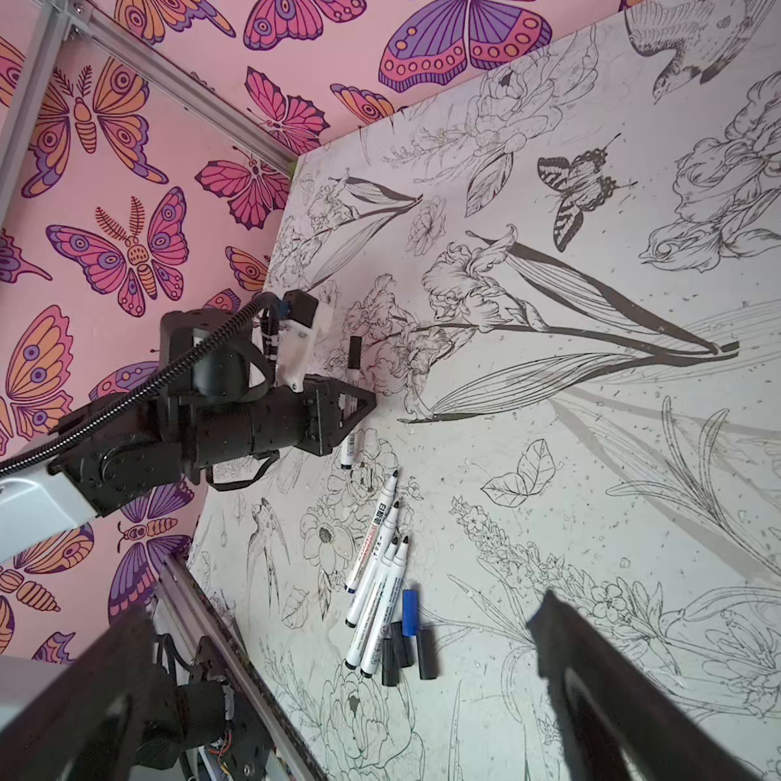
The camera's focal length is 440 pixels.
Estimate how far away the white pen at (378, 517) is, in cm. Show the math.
Actual size ≈ 12.6 cm
Edges: (350, 592), (398, 469)
Size in pixels = √((398 - 350)² + (592 - 469)²) = 132 px
Distance from the camera = focal length · actual size / size in pixels = 440 · 12.6 / 132 = 42.0 cm
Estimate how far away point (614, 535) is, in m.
0.295
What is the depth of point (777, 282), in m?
0.263
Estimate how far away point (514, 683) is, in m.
0.320
